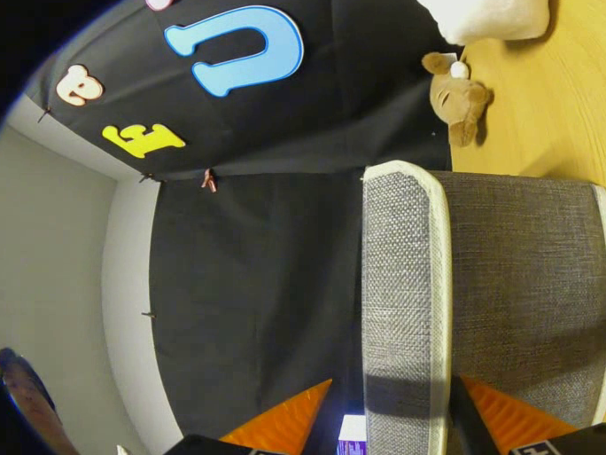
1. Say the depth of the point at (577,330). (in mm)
99 millimetres from the camera.
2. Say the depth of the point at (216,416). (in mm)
1141 millimetres from the camera.
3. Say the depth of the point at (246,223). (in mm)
1289 millimetres from the camera.
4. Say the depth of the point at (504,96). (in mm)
276 millimetres from the camera.
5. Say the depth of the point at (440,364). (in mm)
99 millimetres from the camera.
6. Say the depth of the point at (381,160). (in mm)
1014 millimetres from the camera.
